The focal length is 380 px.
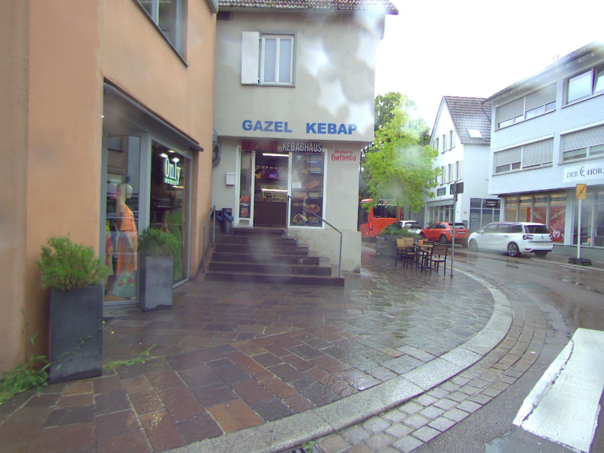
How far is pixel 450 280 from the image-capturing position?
9389mm

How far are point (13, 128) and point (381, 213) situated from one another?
2459 cm

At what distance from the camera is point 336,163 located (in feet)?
34.0

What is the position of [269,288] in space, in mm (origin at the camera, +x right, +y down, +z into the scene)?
(-701, 1289, 8121)

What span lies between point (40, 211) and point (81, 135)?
0.97 meters

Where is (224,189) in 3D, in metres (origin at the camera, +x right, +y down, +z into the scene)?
(-2.15, -0.98, 10.36)

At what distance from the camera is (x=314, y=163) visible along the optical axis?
10.3 m

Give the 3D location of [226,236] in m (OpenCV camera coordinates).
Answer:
(-1.85, 0.23, 9.20)

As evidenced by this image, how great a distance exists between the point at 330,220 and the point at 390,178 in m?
6.68

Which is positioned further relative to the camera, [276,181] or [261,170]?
[276,181]

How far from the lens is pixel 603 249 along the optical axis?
676 inches

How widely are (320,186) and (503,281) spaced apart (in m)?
5.58

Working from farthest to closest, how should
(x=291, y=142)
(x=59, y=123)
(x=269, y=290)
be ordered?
(x=291, y=142) → (x=269, y=290) → (x=59, y=123)

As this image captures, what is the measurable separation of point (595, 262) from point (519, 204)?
31.7 ft

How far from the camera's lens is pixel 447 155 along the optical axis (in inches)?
1203

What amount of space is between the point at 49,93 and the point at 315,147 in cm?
727

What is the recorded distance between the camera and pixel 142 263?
5585mm

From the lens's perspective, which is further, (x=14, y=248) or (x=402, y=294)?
(x=402, y=294)

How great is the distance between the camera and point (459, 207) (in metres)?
28.3

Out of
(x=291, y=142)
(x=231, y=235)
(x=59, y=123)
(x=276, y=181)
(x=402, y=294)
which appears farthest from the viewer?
(x=276, y=181)

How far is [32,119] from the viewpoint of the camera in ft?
10.9

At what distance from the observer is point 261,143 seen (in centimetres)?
1034

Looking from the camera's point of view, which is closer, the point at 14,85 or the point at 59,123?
the point at 14,85
